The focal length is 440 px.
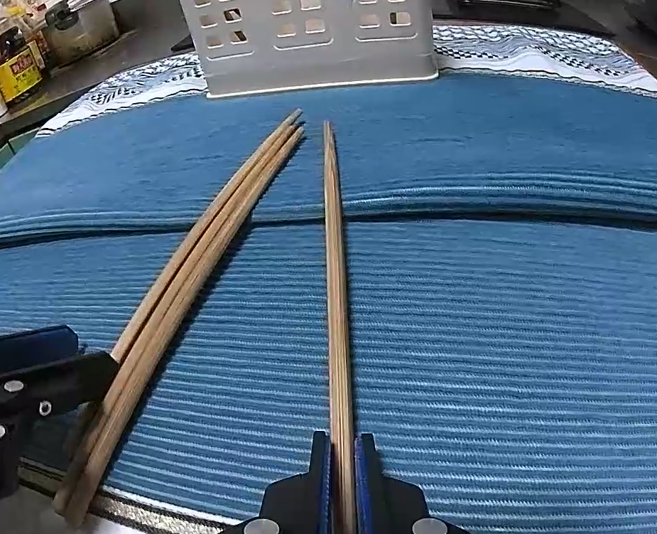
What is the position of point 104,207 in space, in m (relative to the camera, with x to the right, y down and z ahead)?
(-0.136, -0.040, 0.241)

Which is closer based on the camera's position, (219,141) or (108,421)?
(108,421)

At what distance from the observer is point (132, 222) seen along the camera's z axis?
0.748ft

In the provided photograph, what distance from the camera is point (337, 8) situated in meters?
0.277

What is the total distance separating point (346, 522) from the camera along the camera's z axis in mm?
105

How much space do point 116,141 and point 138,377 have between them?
25.6 cm

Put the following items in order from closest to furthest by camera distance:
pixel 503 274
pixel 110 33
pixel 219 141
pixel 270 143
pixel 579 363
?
pixel 579 363 < pixel 503 274 < pixel 270 143 < pixel 219 141 < pixel 110 33

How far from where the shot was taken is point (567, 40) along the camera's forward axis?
38.4 centimetres

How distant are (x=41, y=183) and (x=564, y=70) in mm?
449

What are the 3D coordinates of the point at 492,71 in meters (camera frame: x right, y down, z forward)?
(0.131, -0.165, 0.317)

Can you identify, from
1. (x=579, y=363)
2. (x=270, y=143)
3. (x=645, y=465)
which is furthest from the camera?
(x=270, y=143)

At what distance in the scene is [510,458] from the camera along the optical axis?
4.57 inches

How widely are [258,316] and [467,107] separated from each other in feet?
0.658

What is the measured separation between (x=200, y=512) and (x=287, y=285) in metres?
0.097

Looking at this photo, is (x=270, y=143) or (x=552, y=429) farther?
(x=270, y=143)

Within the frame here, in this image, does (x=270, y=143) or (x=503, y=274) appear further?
(x=270, y=143)

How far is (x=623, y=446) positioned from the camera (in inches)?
4.30

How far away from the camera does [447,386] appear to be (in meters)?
0.138

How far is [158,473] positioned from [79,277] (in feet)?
0.445

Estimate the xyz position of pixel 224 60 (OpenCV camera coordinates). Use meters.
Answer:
(-0.083, -0.171, 0.321)

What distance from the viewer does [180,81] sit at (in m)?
0.412

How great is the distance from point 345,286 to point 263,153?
0.109 metres

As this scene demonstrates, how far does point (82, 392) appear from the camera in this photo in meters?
0.135
